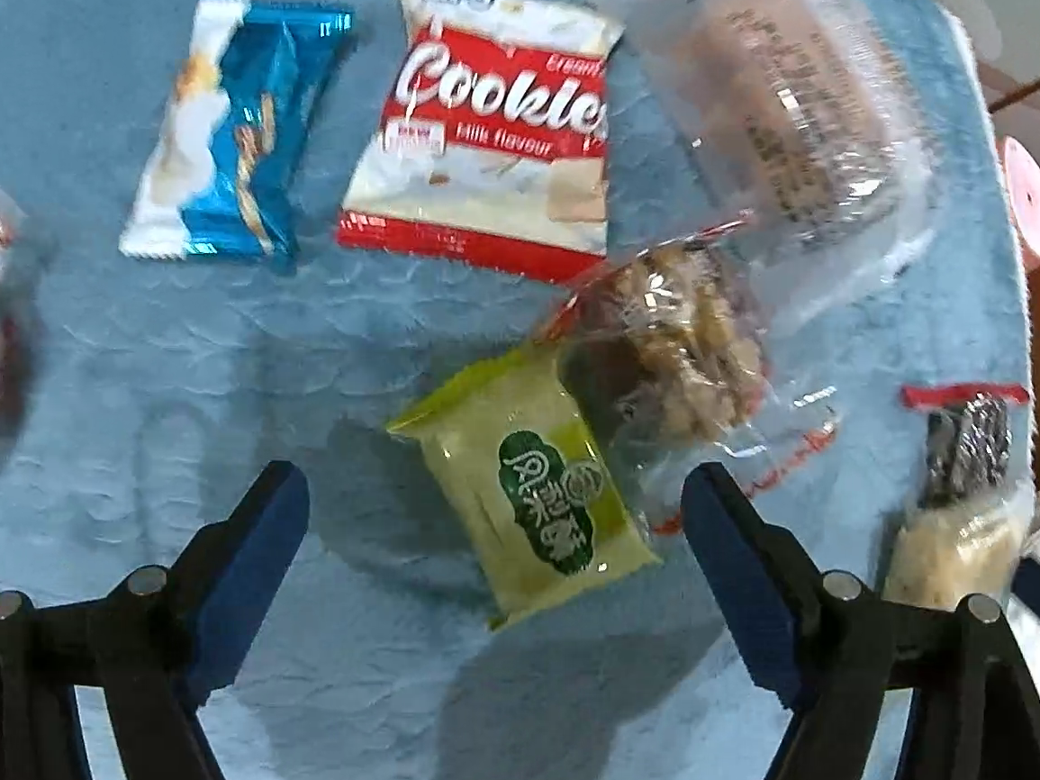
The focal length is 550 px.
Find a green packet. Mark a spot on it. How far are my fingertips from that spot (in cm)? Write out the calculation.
Where the fingertips would meet: at (486, 466), depth ≈ 13.1 cm
Green packet: at (509, 446), depth ≈ 12.6 cm
Ahead = object depth - fingertip depth = 12.6 - 13.1 = -0.5 cm
Right of the fingertips ≈ 0.5 cm
Down from the fingertips ≈ -0.6 cm
Straight-line distance = √(ahead² + right² + down²) = √((-0.5)² + 0.5² + (-0.6)²) = 0.9 cm
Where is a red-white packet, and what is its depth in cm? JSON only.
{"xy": [483, 161], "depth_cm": 13.4}
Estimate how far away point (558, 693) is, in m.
0.133
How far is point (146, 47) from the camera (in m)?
0.136
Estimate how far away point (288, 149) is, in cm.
13.1
